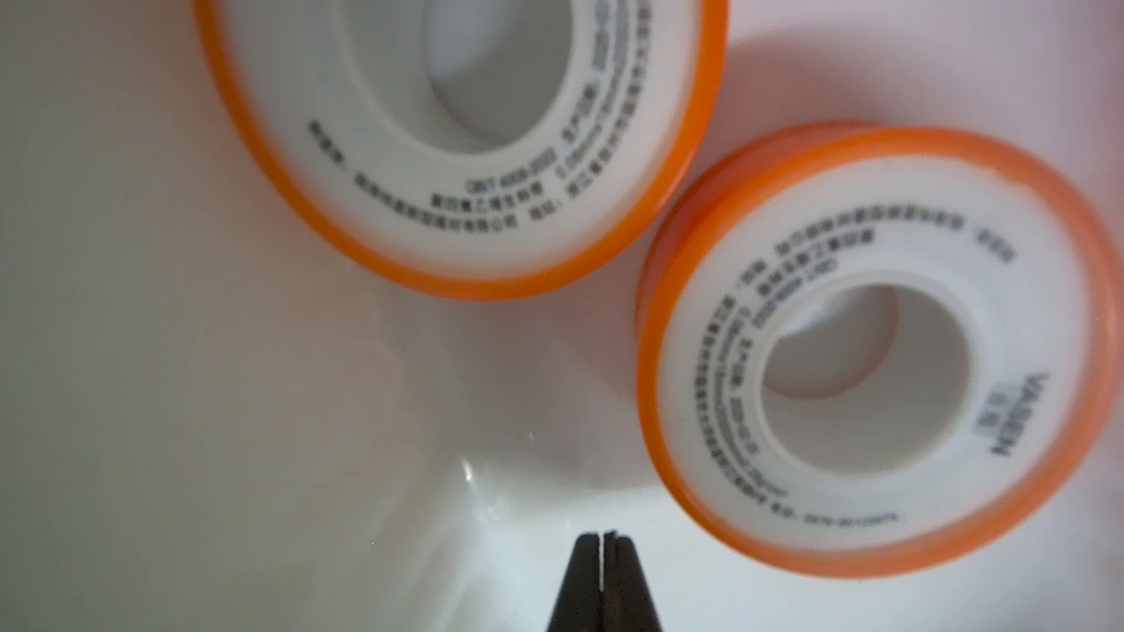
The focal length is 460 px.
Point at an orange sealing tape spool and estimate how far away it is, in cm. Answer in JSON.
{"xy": [466, 50], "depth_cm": 7.8}
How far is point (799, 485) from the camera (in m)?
0.076
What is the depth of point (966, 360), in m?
0.069
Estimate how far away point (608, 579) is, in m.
0.080
